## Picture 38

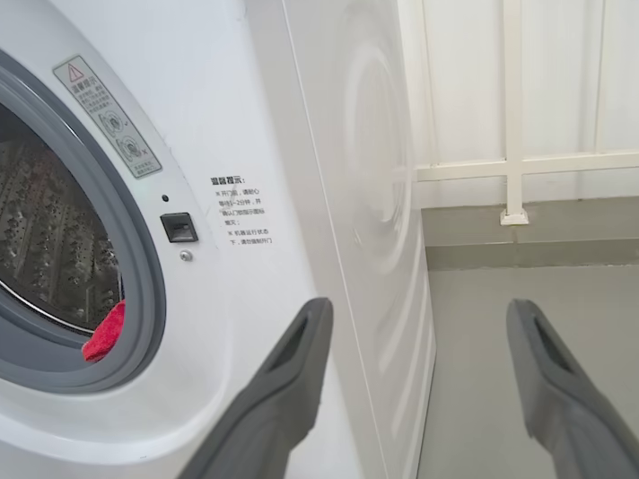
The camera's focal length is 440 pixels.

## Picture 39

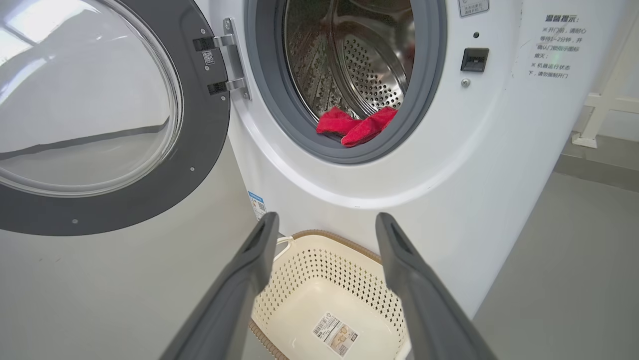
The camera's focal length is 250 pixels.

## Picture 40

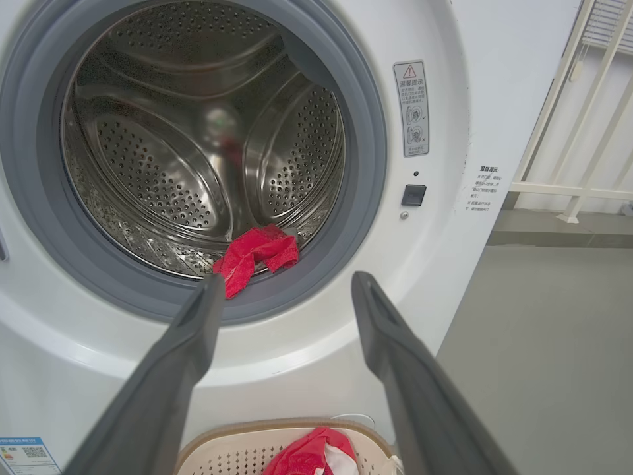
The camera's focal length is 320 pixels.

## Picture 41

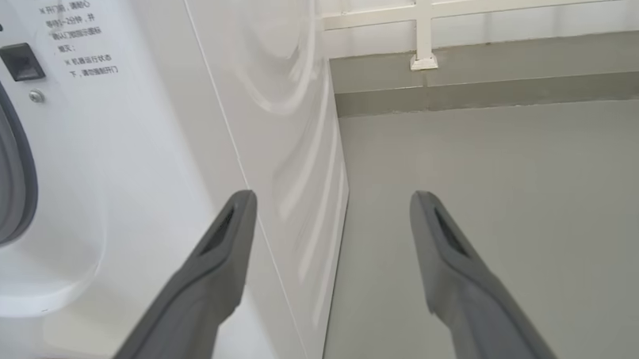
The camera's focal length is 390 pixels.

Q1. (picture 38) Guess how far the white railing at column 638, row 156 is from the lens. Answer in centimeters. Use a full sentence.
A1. The z-distance from the camera to the white railing at column 638, row 156 is 87.5 cm.

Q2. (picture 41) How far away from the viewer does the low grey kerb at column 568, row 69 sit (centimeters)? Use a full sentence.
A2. The low grey kerb at column 568, row 69 is at a depth of 86.3 cm.

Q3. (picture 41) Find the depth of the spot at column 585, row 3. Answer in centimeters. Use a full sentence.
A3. The z-distance from the camera to the spot at column 585, row 3 is 83.7 cm.

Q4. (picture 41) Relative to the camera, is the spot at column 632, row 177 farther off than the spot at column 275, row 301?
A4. yes

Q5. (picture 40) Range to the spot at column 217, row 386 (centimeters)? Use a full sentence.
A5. From the look of it, the spot at column 217, row 386 is 37.8 cm from the camera.

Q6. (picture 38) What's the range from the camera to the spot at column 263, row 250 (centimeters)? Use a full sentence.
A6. The distance from the camera to the spot at column 263, row 250 comes out to 29.7 cm.

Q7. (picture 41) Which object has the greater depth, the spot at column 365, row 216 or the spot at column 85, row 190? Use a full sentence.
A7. Of the spot at column 365, row 216 and the spot at column 85, row 190, the more remote from the camera is the spot at column 365, row 216.

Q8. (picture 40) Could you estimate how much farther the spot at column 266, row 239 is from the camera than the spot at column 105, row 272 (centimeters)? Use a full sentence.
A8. Along the optical axis, the spot at column 266, row 239 is offset behind the spot at column 105, row 272 by 12.3 cm.

